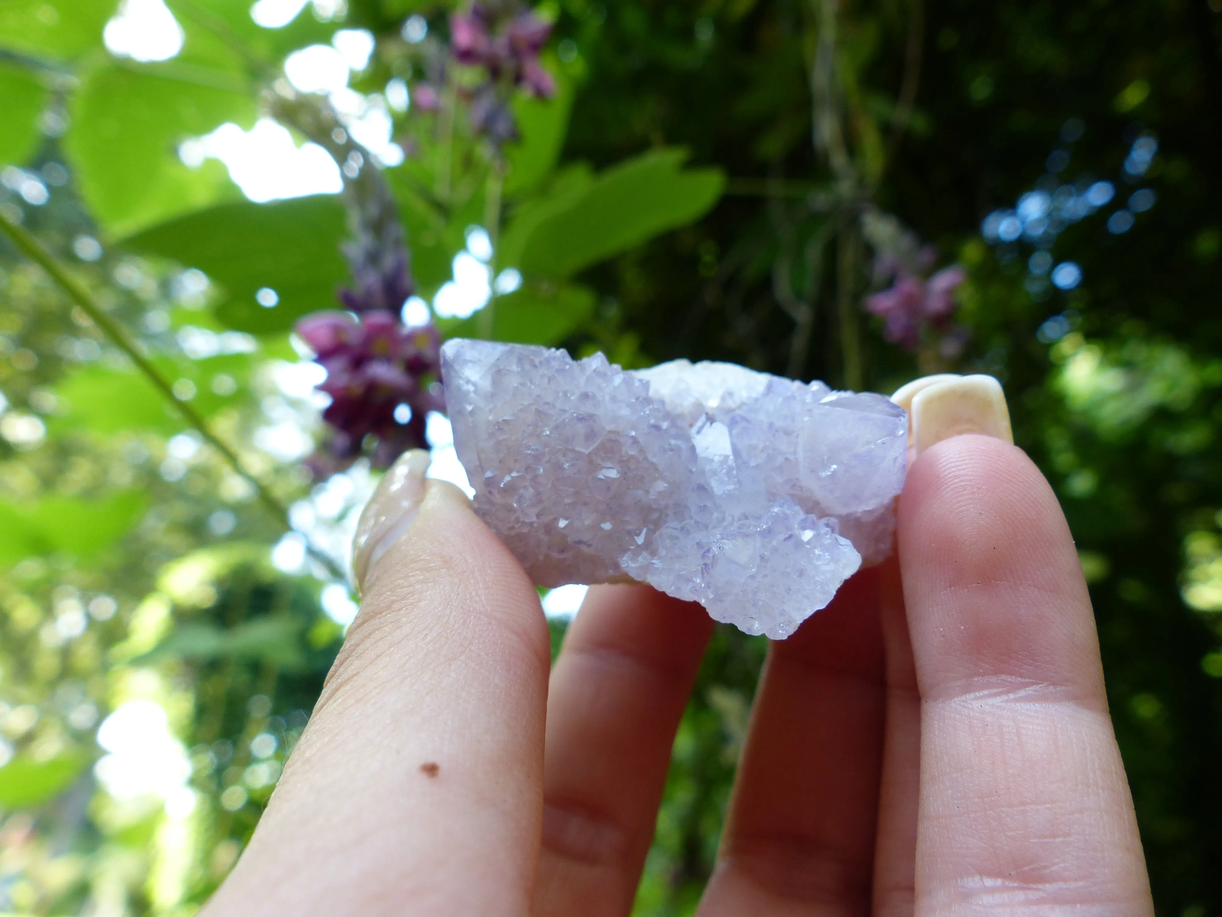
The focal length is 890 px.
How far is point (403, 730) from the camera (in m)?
0.157
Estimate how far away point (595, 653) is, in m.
0.270
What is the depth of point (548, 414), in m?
0.201
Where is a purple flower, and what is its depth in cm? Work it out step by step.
Location: (374, 382)
Edges: (358, 316), (393, 461)
Size in pixels = √((393 - 358)² + (461 - 316)²) = 149 px
Physical size ≈ 4.1 cm
Distance = focal length · physical size / size in pixels = 890 · 4.1 / 149 = 24.5 cm
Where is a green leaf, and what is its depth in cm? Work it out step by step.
Location: (259, 256)
Edges: (122, 244), (347, 268)
Size in pixels = √((347 - 122)² + (268 - 244)²) = 226 px
Physical size ≈ 7.2 cm
Distance = focal length · physical size / size in pixels = 890 · 7.2 / 226 = 28.4 cm
